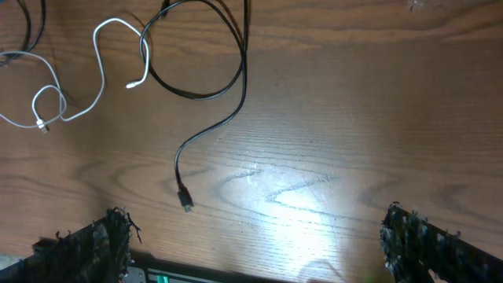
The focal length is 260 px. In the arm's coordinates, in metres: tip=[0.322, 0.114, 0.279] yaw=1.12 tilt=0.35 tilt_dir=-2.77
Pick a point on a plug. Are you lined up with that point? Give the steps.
Plug: at (184, 196)
Going straight down, the gripper lands at: (301, 127)
Error right in the picture ≈ -0.196 m
Error up in the picture ≈ -0.132 m
Picture right, in the arm's axes = (cos(yaw), sin(yaw)) = (cos(1.12), sin(1.12)) = (0.436, 0.900)
Picture up, in the arm's axes = (-sin(yaw), cos(yaw)) = (-0.900, 0.436)
Move = error right · picture right + error up · picture up = -0.196 · (0.436, 0.900) + (-0.132) · (-0.900, 0.436) = (0.033, -0.234) m
Goal = tip + move = (0.322, 0.114) + (0.033, -0.234) = (0.355, -0.120) m
Length of the move = √(0.033² + (-0.234)²) = 0.236 m
Lined up (within 0.02 m)? 0.236 ≥ 0.02, so no
